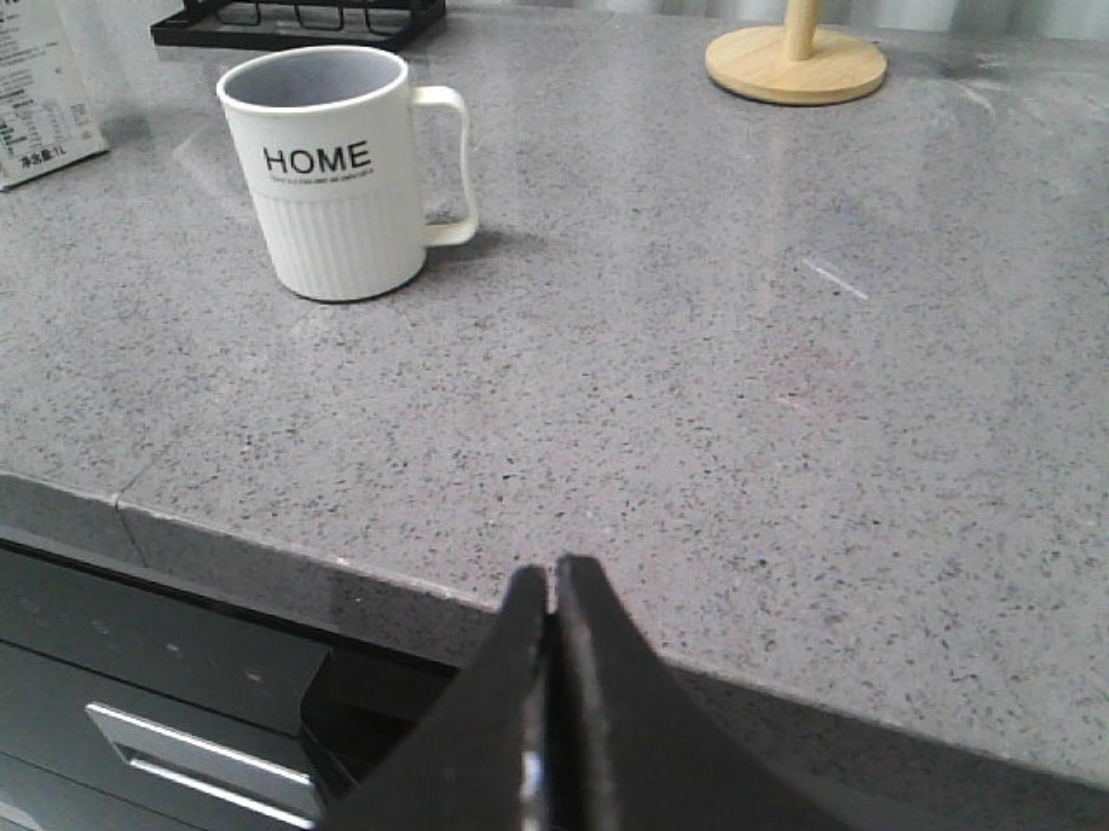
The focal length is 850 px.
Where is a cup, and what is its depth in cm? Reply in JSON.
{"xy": [317, 113], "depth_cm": 34.7}
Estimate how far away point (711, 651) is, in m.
0.26
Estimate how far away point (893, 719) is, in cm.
23.8
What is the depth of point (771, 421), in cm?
33.3
